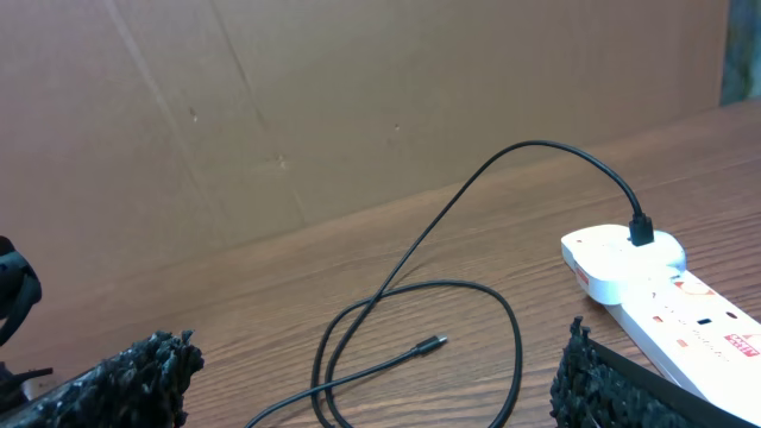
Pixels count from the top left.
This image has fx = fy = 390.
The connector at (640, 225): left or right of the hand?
My answer: right.
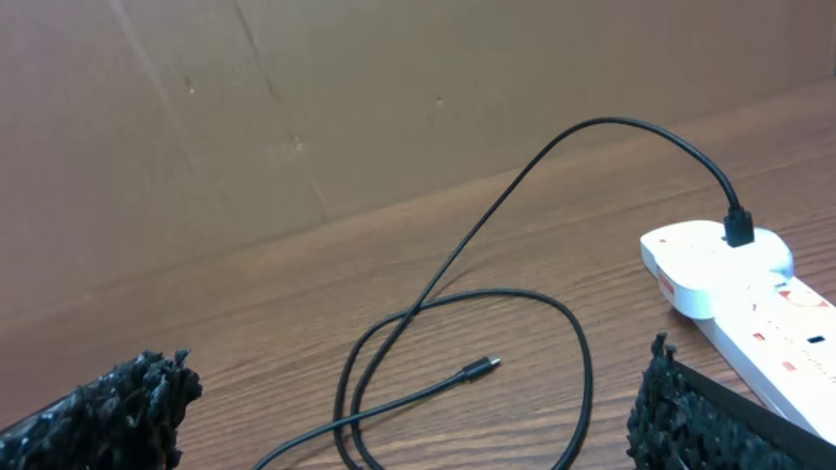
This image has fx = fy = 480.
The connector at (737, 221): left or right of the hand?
My answer: right.
